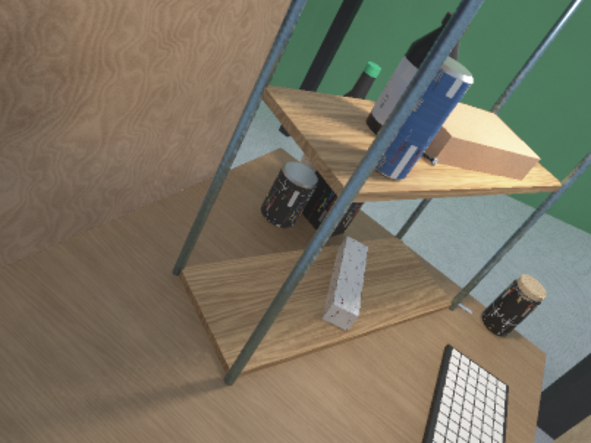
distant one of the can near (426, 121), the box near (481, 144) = The box.
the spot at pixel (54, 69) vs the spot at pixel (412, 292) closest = The spot at pixel (54, 69).
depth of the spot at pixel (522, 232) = 86.5 cm.
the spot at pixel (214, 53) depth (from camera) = 94.2 cm.
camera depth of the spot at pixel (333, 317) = 79.8 cm.
